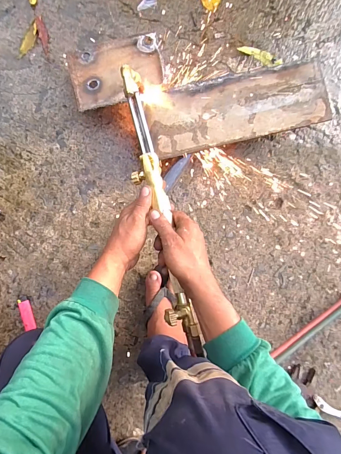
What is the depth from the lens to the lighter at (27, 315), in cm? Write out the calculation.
Edges: (21, 299), (30, 330)
Physical span across the line of sight: about 6.7 cm
Span in the image = sqrt((30 - 21)^2 + (330 - 299)^2) = 32 px
Focal length: about 290 px
Distance from the camera = focal length * physical span / span in the image = 290 * 6.7 / 32 = 60.7 cm
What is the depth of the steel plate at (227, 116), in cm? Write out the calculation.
Edges: (149, 129), (326, 87)
Physical span across the line of sight: about 36.5 cm
Span in the image = sqrt((326 - 149)^2 + (129 - 87)^2) = 182 px
Distance from the camera = focal length * physical span / span in the image = 290 * 36.5 / 182 = 58.2 cm
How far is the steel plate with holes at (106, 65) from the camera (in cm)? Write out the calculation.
Edges: (71, 83), (162, 60)
Physical span across the line of sight: about 18.9 cm
Span in the image = sqrt((162 - 71)^2 + (83 - 60)^2) = 94 px
Distance from the camera = focal length * physical span / span in the image = 290 * 18.9 / 94 = 58.3 cm
